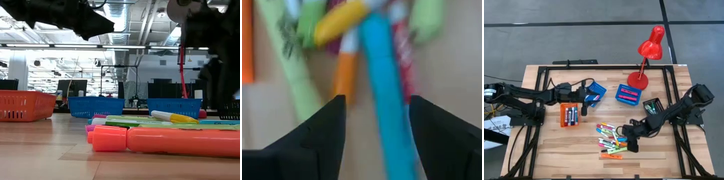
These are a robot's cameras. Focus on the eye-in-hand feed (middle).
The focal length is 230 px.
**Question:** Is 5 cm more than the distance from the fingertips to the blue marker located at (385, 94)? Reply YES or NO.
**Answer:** YES

